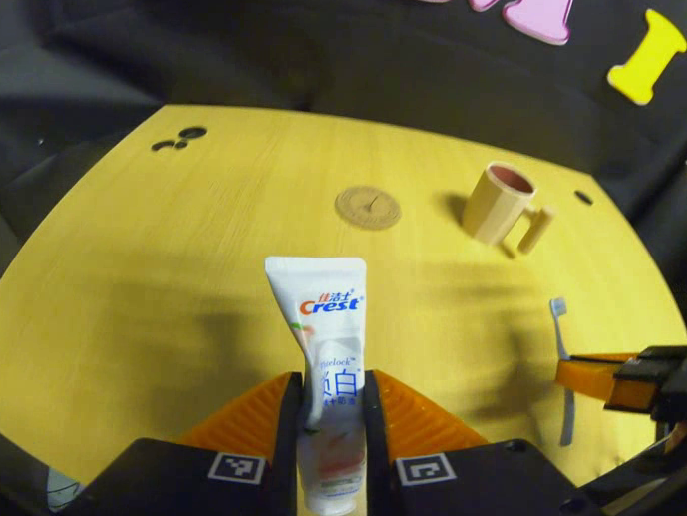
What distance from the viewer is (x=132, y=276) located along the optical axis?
292mm

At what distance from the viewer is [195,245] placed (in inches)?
13.28

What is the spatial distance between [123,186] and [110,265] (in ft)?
0.545

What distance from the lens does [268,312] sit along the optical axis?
29.9 cm

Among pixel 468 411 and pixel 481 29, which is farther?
pixel 481 29

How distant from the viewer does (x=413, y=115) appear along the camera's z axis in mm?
585

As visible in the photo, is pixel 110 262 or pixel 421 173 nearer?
pixel 110 262

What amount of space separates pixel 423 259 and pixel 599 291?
31.0 cm

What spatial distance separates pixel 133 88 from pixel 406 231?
63.4 centimetres

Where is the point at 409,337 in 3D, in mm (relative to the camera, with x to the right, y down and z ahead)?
(65, 91, 305)

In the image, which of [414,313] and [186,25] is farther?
[186,25]

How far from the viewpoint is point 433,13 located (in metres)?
0.350

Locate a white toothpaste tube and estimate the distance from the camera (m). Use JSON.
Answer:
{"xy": [327, 337], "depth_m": 0.126}

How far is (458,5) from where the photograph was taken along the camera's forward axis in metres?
0.328

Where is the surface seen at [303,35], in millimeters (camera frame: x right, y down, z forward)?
(-65, -420, 409)

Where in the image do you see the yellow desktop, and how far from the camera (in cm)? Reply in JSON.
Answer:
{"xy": [147, 288], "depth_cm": 28.8}

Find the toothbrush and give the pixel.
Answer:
[558, 307]

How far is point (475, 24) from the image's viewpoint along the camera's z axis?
0.358m

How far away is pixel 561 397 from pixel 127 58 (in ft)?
3.019

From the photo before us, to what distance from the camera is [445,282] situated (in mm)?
358
